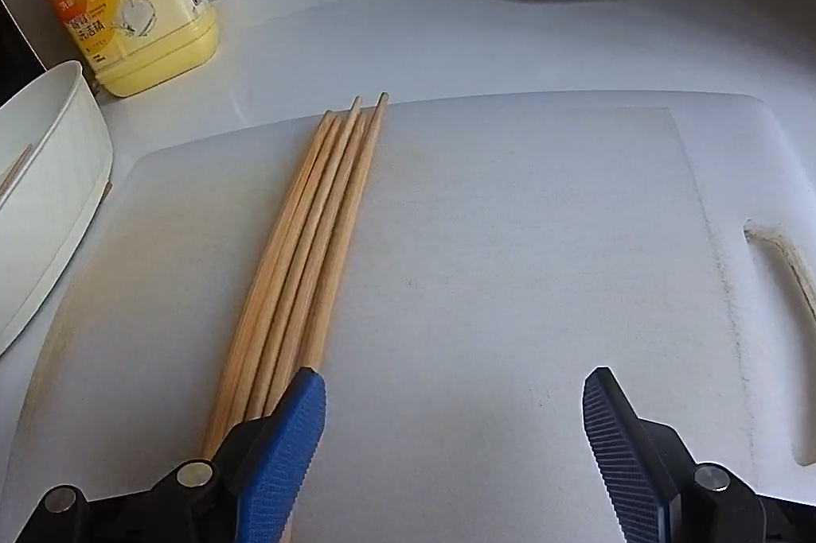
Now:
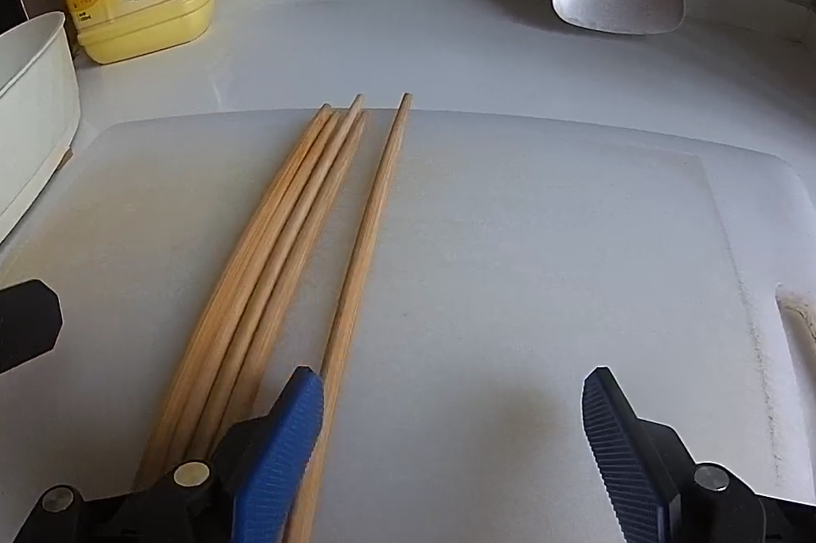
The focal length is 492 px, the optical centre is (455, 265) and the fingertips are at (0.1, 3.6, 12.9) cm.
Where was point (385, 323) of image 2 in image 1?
[387, 312]
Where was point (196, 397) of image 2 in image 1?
[241, 391]
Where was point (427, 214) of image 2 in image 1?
[419, 203]
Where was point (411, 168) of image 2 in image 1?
[401, 161]
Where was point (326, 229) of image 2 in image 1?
[338, 225]
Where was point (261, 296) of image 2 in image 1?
[289, 292]
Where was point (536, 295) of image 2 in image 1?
[520, 264]
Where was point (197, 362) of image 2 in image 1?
[240, 358]
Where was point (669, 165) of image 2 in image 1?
[640, 121]
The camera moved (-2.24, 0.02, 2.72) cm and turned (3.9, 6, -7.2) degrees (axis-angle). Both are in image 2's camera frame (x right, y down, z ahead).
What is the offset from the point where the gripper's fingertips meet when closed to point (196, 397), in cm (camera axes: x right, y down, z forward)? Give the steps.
In image 1: (241, 391)
Lens distortion: too large to triangulate
Depth by eye ≈ 12.4 cm
Right of the camera ≈ -7.5 cm
Down from the camera ≈ 3.8 cm
From the fingertips = (right, down, depth) - fingertips = (-7.5, 3.8, 12.4) - (0.1, 3.6, 12.9) = (-7.6, 0.2, -0.5) cm
Between the fingers? no
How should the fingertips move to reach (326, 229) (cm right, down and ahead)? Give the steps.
In image 1: (338, 225)
Lens distortion: small
With the camera's turn undone = (338, 225) rotated by (-3.9, -6, 7.2) degrees = (287, 240)
Parallax in x = 287 - 326 = -39 px
Pixels from centre = 287 - 455 = -168 px
Depth = (focal length · move right - pixels from centre · move ahead) / parallax = (492 · (-2.24) - (-168) · 2.72) / (-39) = (-1102.08 - (-456.96)) / (-39) = -645.12 / (-39) = 16.5 cm
Right of the camera = (x - centre x) · depth / focal length = (326 - 455) · 16.5 / 492 = -4.3 cm
Down from the camera = (y - centre y) · depth / focal length = (229 - 265) · 16.5 / 492 = -1.2 cm
From the fingertips = (right, down, depth) - fingertips = (-4.3, -1.2, 16.5) - (0.1, 3.6, 12.9) = (-4.4, -4.8, 3.6) cm
Between the fingers? no
